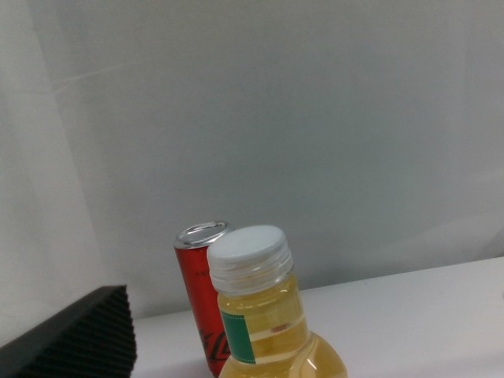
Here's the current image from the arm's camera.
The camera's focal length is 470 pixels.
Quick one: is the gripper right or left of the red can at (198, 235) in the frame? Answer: right
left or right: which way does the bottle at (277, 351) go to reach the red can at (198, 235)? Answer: left
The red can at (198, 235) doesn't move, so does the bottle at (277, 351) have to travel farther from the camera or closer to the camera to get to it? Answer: farther
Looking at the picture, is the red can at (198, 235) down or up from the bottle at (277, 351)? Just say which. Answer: up
